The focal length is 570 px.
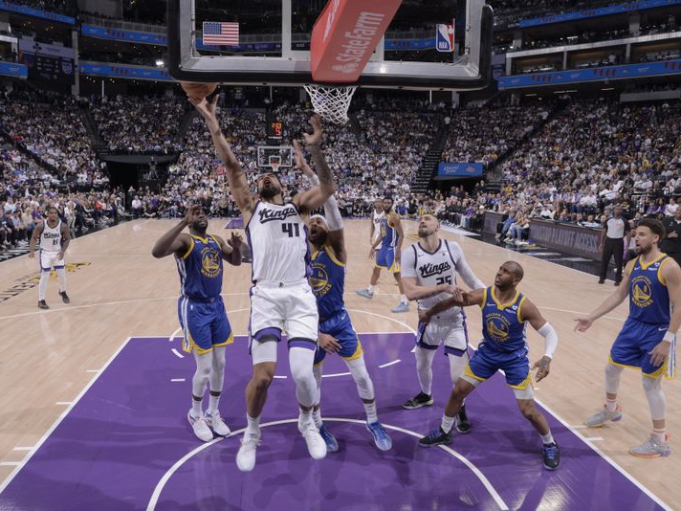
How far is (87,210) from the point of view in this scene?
25.0 m

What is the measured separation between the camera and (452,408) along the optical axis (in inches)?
188

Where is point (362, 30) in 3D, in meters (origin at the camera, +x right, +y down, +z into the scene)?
(0.20, -2.00, 5.04)

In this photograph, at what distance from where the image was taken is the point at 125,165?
3610cm

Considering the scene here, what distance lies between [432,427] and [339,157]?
102ft

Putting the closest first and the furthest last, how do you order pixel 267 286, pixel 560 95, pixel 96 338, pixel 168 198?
1. pixel 267 286
2. pixel 96 338
3. pixel 168 198
4. pixel 560 95

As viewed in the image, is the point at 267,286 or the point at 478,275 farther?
the point at 478,275

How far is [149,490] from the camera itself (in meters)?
4.19

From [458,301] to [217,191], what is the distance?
1106 inches

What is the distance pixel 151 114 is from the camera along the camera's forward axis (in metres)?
38.6

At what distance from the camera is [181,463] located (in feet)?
15.0

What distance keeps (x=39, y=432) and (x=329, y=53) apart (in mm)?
4451

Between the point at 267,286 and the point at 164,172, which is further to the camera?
the point at 164,172

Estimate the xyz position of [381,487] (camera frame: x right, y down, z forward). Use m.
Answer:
(0.31, 1.75, 4.29)

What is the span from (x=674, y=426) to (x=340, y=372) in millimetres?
3465

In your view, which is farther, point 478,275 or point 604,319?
point 478,275

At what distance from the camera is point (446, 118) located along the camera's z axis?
130ft

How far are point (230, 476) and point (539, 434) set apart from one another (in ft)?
8.69

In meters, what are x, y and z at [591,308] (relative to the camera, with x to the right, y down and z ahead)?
(4.64, 0.98, 10.61)

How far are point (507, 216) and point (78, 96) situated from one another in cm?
3072

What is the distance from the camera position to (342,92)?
6445 millimetres

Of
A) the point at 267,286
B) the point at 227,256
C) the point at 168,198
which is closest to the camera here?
the point at 267,286

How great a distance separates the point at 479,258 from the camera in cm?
1666
